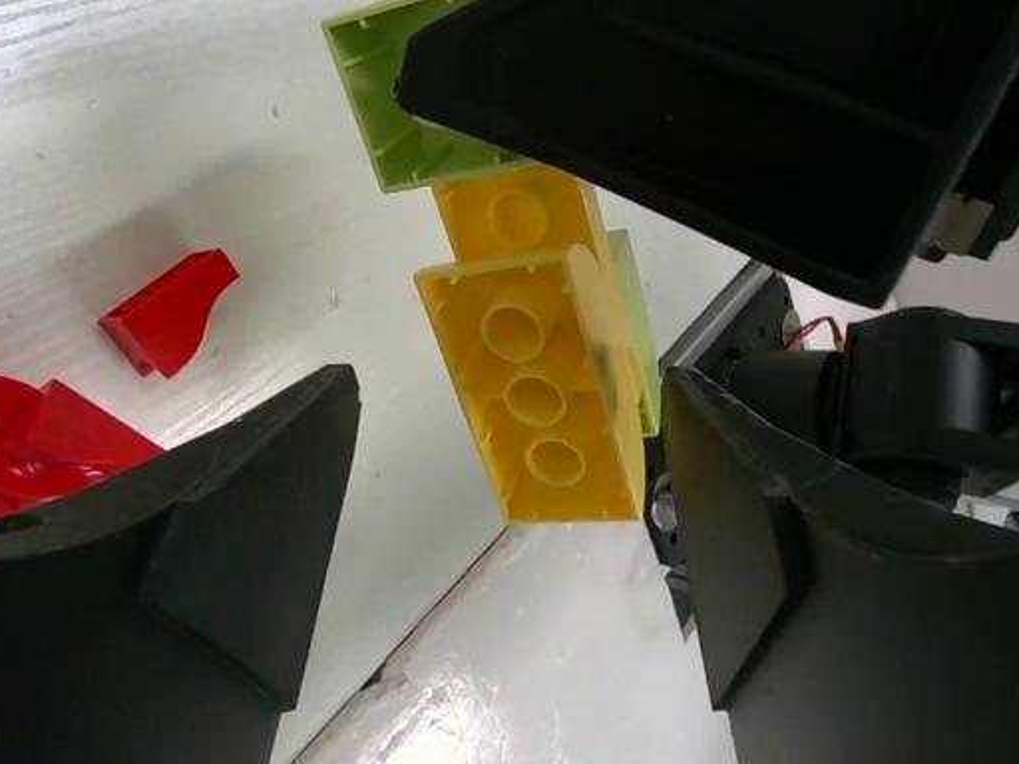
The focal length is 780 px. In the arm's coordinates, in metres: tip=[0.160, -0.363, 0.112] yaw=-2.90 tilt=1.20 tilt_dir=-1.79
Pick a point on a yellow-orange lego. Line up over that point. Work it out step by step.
Yellow-orange lego: pixel (534, 337)
Where the gripper would land: (509, 382)
Offset right in the picture ≈ -0.001 m
Offset up in the picture ≈ 0.008 m
Picture right, in the arm's axes = (cos(yaw), sin(yaw)) = (cos(-2.90), sin(-2.90)) = (-0.971, -0.239)
Picture up, in the arm's axes = (-sin(yaw), cos(yaw)) = (0.239, -0.971)
Move = offset right · picture right + offset up · picture up = -0.001 · (-0.971, -0.239) + 0.008 · (0.239, -0.971) = (0.003, -0.008) m
Goal = tip + move = (0.160, -0.363) + (0.003, -0.008) = (0.163, -0.371) m
Distance to move = √(0.003² + (-0.008)²) = 0.009 m
Already lined up (within 0.02 m)? 0.009 < 0.02, so yes
